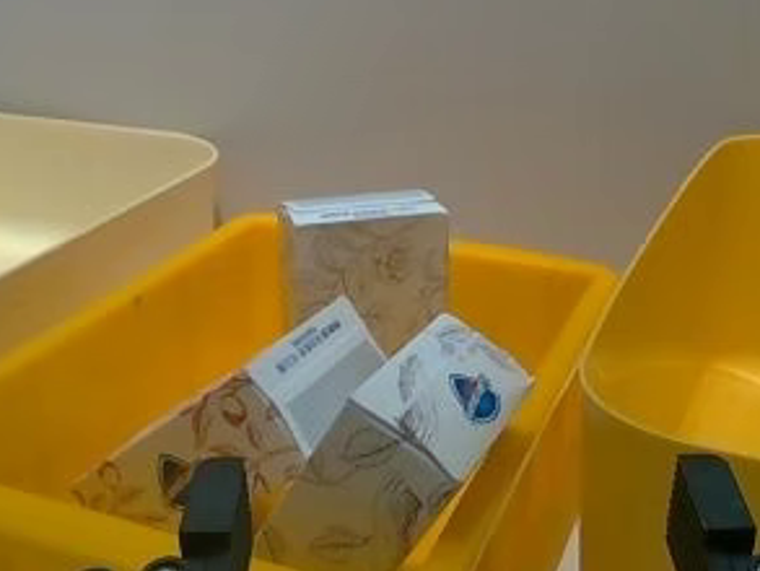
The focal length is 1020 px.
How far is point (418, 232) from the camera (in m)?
0.387
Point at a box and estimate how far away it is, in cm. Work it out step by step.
Position in the image: (411, 434)
Endpoints: (339, 421), (447, 501)
Size in pixels = √((447 − 339)² + (501 − 421)²) = 134 px
True size ≈ 3.3 cm
Depth = focal length × true size / size in pixels = 1020 × 3.3 / 134 = 25.1 cm
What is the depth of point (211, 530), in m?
0.159
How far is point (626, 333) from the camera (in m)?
0.297
